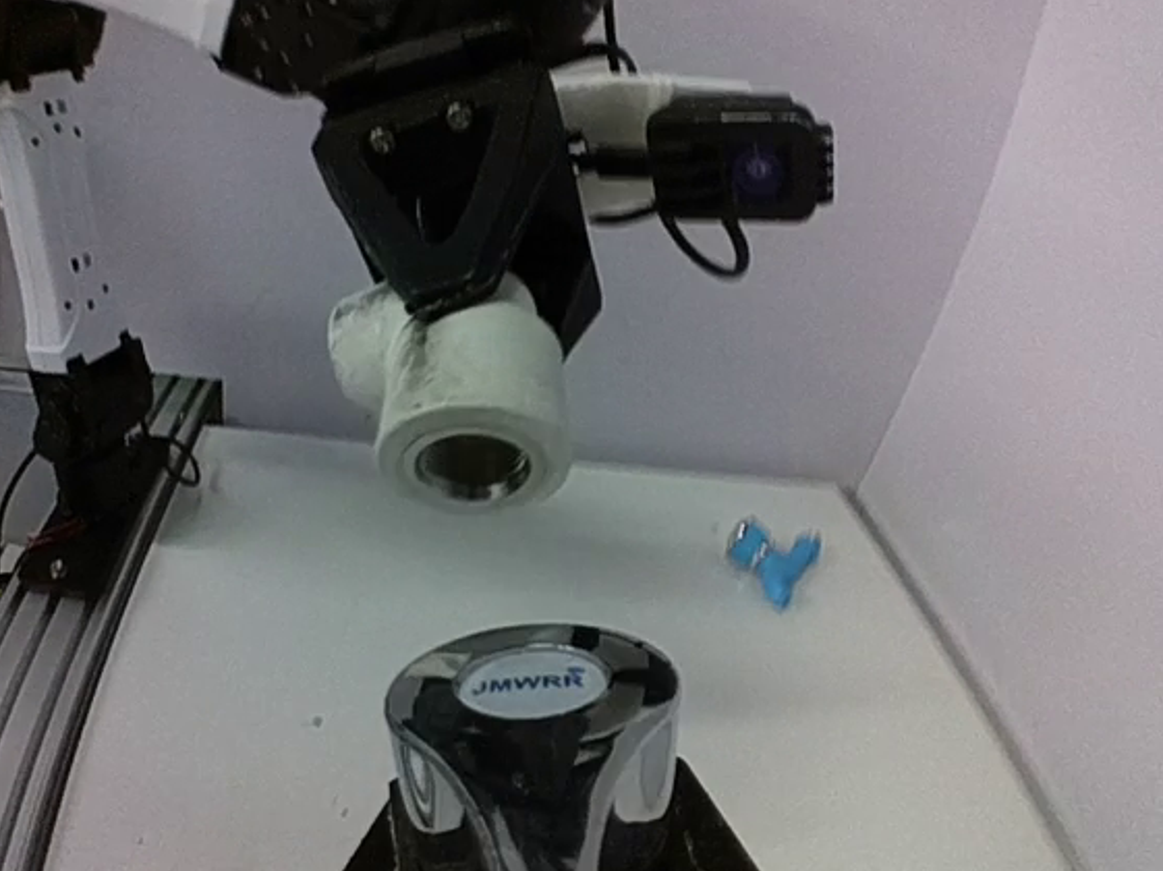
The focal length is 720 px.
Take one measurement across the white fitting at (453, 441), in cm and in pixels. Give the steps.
Physical size: about 3.7 cm
Edges: (443, 319), (460, 509)
Size in the image = sqrt((460 - 443)^2 + (509 - 319)^2) = 191 px
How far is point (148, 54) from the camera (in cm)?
48.9
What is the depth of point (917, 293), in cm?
70.1
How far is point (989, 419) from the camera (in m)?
0.63
